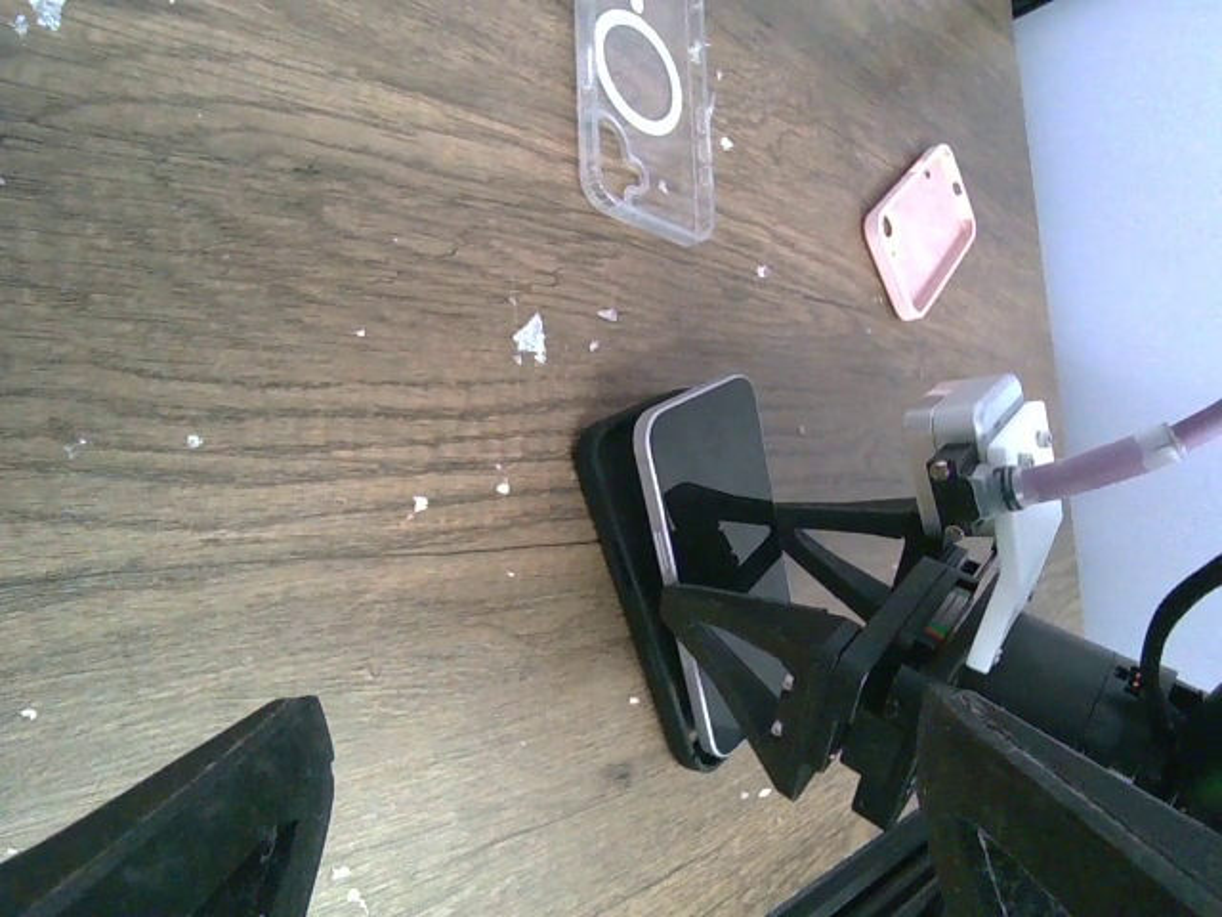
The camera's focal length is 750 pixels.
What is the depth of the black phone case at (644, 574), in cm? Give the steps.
True size ≈ 12.7 cm
Endpoints: (627, 411), (661, 723)
Size in pixels = √((661 − 627)² + (723 − 411)²) = 314 px
Depth = focal length × true size ÷ size in pixels = 750 × 12.7 ÷ 314 = 30.3 cm
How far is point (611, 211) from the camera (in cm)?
31.3
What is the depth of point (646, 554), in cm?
29.0
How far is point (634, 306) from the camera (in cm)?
32.1
